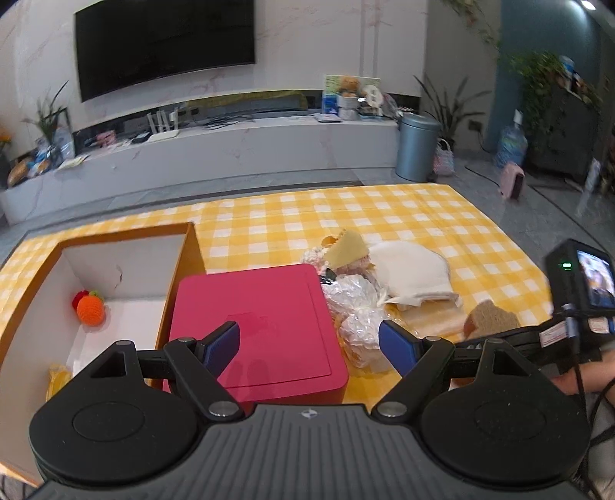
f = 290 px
1. is the camera less than 0.5m away from pixel 280,270
Yes or no?
Yes
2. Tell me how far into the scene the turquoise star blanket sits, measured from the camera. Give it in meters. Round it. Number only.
Not visible
3. Quick one: depth of the open box near 115,277 in meters? Round it. Number only.
0.3
4. Camera distance of pixel 539,177 in meters? Round it. Number only.
2.0
5. Is a red lid in the frame? Yes or no?
Yes
